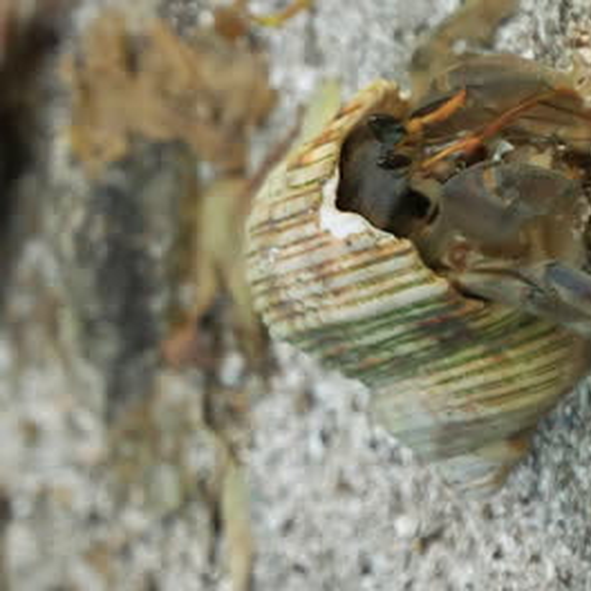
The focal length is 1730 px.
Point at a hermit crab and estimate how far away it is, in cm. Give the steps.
Pixel: (448, 263)
Edge pixels: (354, 97), (538, 419)
Apparent span = sqrt((538 - 354)^2 + (419 - 97)^2) = 371 px
True span: about 2.7 cm
Distance from the camera = focal length * true span / apparent span = 1730 * 2.7 / 371 = 12.6 cm
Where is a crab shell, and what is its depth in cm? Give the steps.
Pixel: (399, 319)
Edge pixels: (269, 180), (524, 453)
Apparent span = sqrt((524 - 269)^2 + (453 - 180)^2) = 374 px
True span: about 2.7 cm
Distance from the camera = focal length * true span / apparent span = 1730 * 2.7 / 374 = 12.5 cm
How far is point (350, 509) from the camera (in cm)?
16.1
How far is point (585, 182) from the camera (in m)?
0.131
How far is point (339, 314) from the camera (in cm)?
12.2
